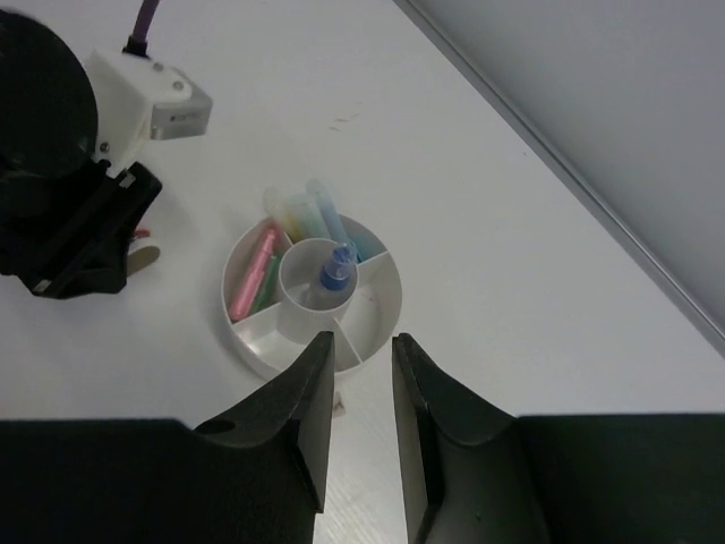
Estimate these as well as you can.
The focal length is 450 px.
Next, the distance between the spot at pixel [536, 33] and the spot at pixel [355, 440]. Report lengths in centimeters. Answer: approximately 57.1 centimetres
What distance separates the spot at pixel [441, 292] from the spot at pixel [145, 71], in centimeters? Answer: approximately 34.7 centimetres
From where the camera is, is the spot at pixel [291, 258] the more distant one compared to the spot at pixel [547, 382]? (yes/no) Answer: no
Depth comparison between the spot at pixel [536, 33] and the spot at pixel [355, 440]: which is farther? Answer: the spot at pixel [536, 33]
